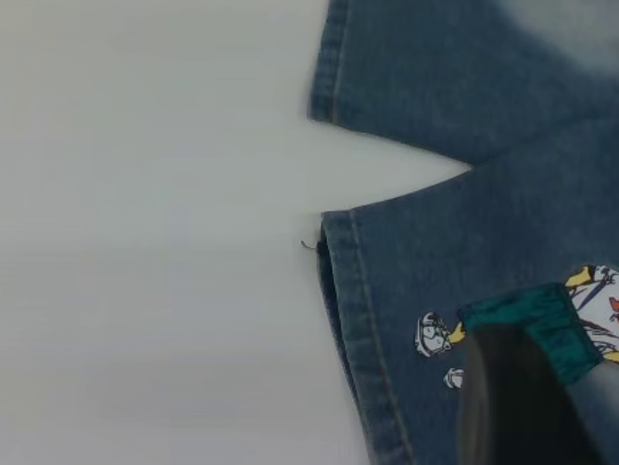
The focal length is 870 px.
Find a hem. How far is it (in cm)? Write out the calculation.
Pixel: (348, 298)
Edge pixels: (347, 376), (386, 366)
Size in pixels = sqrt((386 - 347)^2 + (376 - 366)^2) = 40 px
True size: about 2.1 cm
Depth = focal length * true size / size in pixels = 870 * 2.1 / 40 = 45.7 cm
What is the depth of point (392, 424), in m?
0.438
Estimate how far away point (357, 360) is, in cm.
46.0
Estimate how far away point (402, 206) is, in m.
0.517
